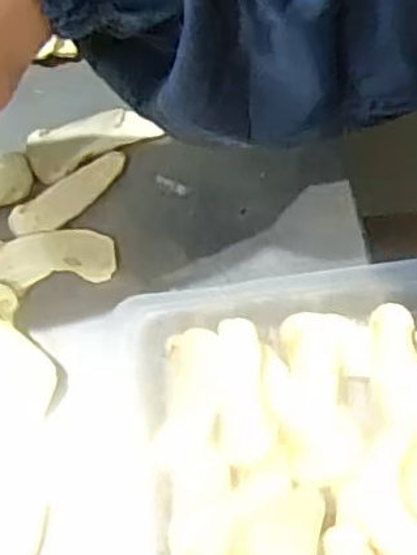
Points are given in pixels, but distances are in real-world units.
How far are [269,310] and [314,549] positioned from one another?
3.85 inches

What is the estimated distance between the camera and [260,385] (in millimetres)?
304

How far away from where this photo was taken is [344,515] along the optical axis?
27.9cm

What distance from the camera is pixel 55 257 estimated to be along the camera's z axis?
1.122 feet

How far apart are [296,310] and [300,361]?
2.2cm

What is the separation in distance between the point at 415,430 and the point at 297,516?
0.189 ft

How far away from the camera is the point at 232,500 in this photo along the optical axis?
0.28m

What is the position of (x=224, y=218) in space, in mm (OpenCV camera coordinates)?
(7, -27, 349)

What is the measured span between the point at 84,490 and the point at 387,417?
12.6 cm

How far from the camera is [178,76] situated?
23.9 cm

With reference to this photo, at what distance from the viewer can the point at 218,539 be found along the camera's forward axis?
27.3 centimetres

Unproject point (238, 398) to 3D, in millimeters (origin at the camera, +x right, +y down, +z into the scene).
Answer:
(12, 49, 302)

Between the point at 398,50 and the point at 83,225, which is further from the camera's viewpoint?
the point at 83,225

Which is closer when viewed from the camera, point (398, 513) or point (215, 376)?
point (398, 513)

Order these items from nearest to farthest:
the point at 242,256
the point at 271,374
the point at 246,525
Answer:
the point at 246,525, the point at 271,374, the point at 242,256

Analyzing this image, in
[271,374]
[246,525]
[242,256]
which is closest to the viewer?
[246,525]

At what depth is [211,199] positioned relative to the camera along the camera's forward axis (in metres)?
0.36

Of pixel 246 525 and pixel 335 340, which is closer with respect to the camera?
pixel 246 525

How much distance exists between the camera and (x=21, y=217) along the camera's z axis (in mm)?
356

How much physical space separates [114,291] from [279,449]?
10.1cm

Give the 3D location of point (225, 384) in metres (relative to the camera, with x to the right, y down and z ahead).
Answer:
(0.007, 0.044, 0.305)

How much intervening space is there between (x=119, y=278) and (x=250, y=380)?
0.252 feet

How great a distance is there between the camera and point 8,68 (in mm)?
233
